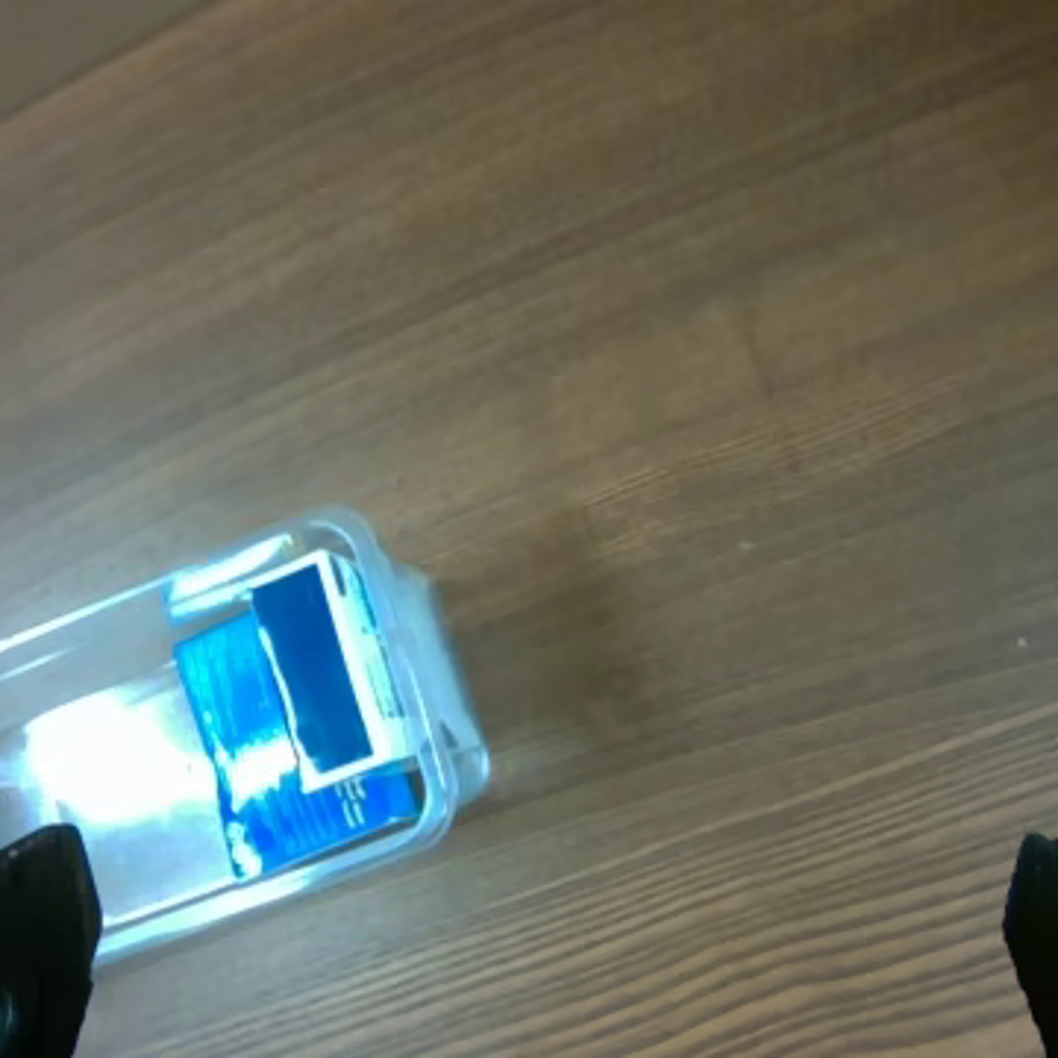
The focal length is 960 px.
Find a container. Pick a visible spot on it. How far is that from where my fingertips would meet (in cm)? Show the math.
Where the fingertips would meet: at (574, 875), depth ≈ 9.5 cm
Container: at (51, 733), depth ≈ 48.1 cm
Forward = object depth − fingertip depth = 48.1 − 9.5 = 38.6 cm
Right of the fingertips ≈ -26.6 cm
Down from the fingertips ≈ 7.1 cm
Distance = √(forward² + right² + down²) = √(38.6² + (-26.6)² + 7.1²) = 47.4 cm
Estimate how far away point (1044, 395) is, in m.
0.409
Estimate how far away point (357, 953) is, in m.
0.431
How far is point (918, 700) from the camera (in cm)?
39.9
